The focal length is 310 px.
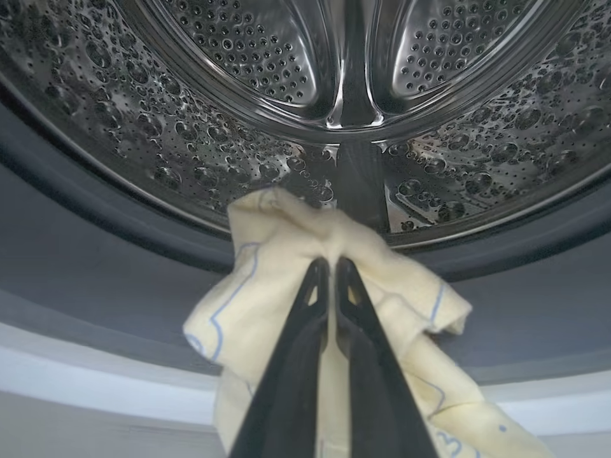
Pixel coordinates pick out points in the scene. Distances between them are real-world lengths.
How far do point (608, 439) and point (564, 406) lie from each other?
3.2 centimetres

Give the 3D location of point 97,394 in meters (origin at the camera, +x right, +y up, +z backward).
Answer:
(-0.126, -0.100, -0.198)

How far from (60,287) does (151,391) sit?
126 millimetres

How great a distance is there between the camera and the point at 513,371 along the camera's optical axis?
0.140 meters

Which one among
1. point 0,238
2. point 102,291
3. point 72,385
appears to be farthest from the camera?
point 72,385

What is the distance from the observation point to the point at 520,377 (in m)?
0.140

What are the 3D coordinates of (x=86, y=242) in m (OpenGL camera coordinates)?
(-0.091, -0.006, -0.137)

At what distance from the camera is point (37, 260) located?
0.118 meters

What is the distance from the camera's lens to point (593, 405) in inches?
6.35

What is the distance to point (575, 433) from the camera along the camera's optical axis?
0.565ft

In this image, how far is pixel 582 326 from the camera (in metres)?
0.123

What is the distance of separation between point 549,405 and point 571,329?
8.5 centimetres

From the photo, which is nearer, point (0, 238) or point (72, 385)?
point (0, 238)

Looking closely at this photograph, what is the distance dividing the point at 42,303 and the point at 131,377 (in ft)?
0.386

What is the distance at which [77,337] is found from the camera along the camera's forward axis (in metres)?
0.133

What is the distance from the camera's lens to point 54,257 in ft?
0.405

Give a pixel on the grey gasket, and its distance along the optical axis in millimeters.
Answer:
(21,216), 119 millimeters

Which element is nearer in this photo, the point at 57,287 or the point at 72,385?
the point at 57,287
